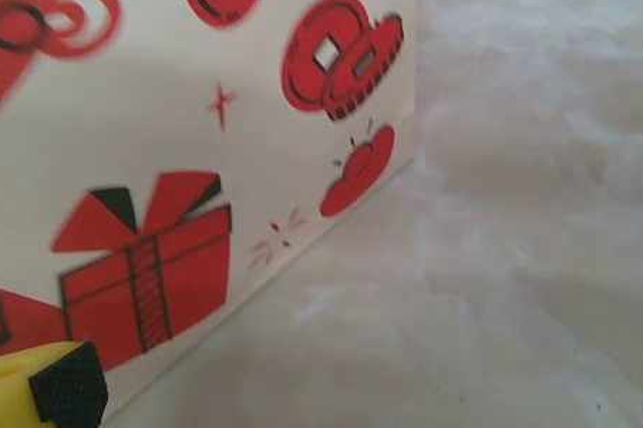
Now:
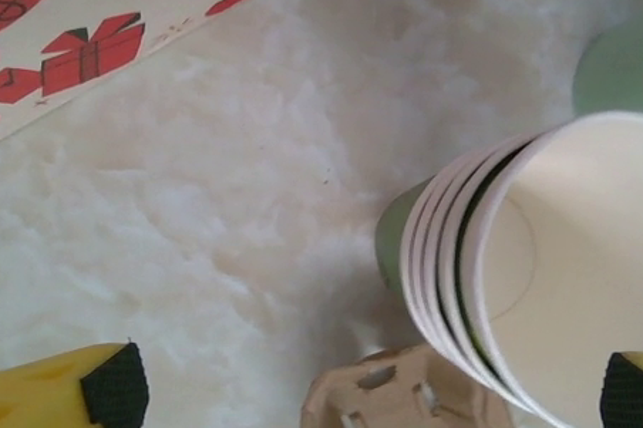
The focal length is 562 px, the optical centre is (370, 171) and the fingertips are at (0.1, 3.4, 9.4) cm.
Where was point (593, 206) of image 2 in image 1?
out of view
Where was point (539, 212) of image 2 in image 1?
out of view
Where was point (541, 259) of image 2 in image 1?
out of view
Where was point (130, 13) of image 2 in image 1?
[203, 172]
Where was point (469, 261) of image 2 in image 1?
out of view
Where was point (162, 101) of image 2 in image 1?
[280, 362]
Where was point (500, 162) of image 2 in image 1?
out of view
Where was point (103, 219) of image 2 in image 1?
out of view
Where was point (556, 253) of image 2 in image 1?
out of view
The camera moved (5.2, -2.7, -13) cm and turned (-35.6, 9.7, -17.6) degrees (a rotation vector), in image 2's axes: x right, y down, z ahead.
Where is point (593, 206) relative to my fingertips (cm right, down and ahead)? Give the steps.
Match in image 1: out of view, so can't triangulate
Depth by eye ≈ 20.6 cm
Right of the camera = (x − centre x) × depth / focal length = (593 − 370) × 20.6 / 562 = 8.2 cm
Down from the camera = (y − centre y) × depth / focal length = (206 − 171) × 20.6 / 562 = 1.3 cm
Offset = (right, down, depth) − fingertips = (8.2, 1.3, 20.6) − (0.1, 3.4, 9.4) = (8.1, -2.1, 11.2) cm
Between the fingers? no
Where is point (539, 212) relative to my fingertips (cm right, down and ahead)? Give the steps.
Match in image 1: out of view, so can't triangulate
Depth by eye ≈ 23.7 cm
Right of the camera = (x − centre x) × depth / focal length = (539 − 370) × 23.7 / 562 = 7.1 cm
Down from the camera = (y − centre y) × depth / focal length = (212 − 171) × 23.7 / 562 = 1.7 cm
Offset = (right, down, depth) − fingertips = (7.1, 1.7, 23.7) − (0.1, 3.4, 9.4) = (7.0, -1.7, 14.3) cm
Between the fingers? no
